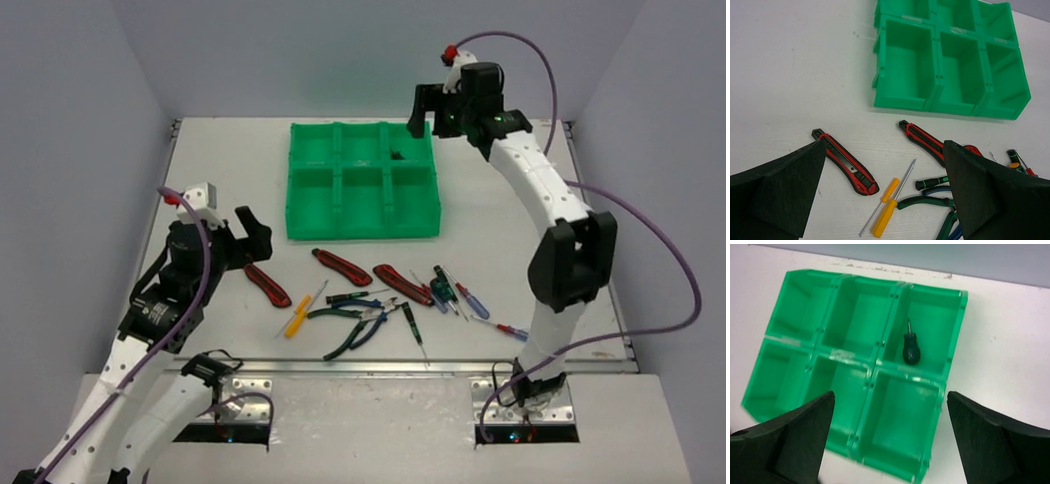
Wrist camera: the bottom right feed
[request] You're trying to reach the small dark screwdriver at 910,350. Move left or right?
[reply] Right
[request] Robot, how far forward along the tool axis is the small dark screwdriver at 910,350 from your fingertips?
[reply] 18.3cm
